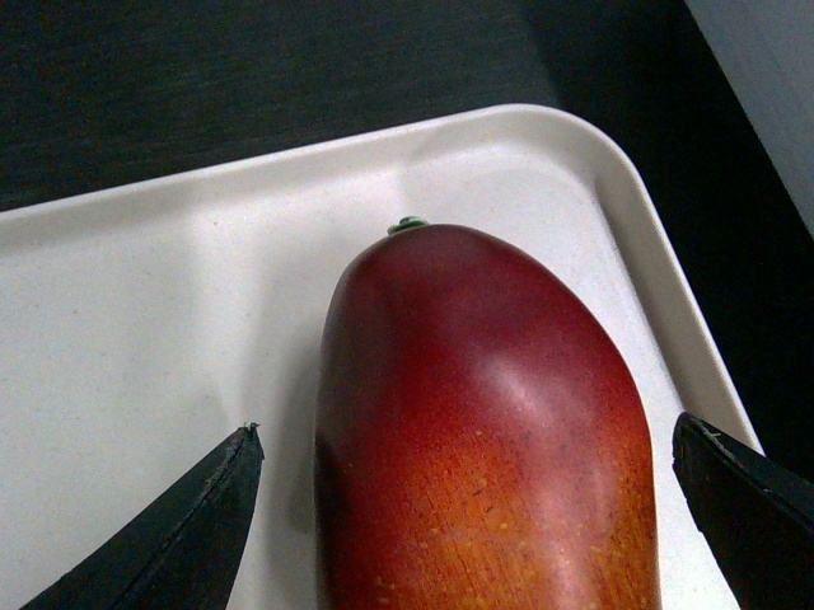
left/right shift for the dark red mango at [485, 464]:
Right 0.1 centimeters.
